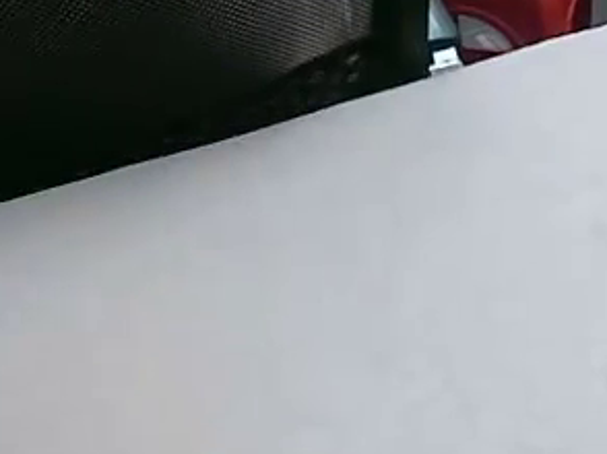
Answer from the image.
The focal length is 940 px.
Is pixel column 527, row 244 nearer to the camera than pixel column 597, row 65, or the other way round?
Pixel column 527, row 244

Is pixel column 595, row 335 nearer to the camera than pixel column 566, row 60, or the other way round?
Pixel column 595, row 335

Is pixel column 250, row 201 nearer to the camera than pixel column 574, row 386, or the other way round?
Pixel column 574, row 386

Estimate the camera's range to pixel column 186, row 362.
337 mm

